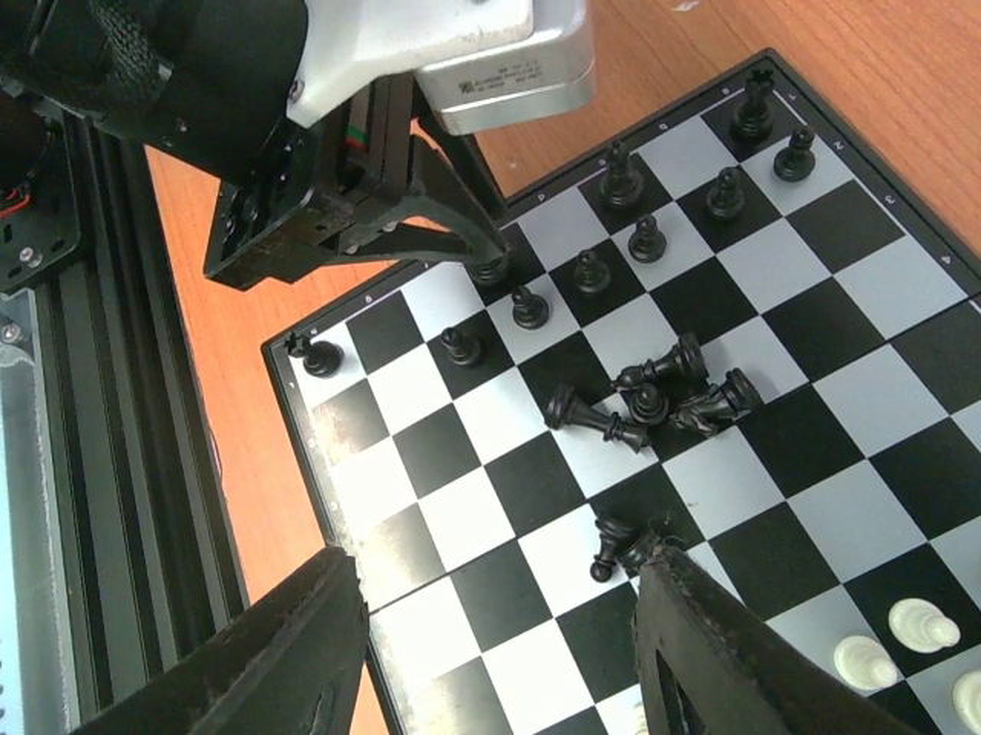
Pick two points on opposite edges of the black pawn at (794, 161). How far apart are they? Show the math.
Real size ≈ 2.1 cm
Edge pixels: (794, 130), (794, 181)
Apparent size = 181 - 130 = 51 px
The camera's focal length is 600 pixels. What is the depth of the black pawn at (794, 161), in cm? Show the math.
Depth = focal length · real size / apparent size = 600 · 2.1 / 51 = 24.7 cm
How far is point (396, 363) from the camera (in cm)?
27.4
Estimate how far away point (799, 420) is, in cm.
22.0
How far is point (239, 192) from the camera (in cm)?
18.0
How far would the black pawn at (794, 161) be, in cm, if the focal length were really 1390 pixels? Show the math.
Depth = focal length · real size / apparent size = 1390 · 2.1 / 51 = 57.2 cm
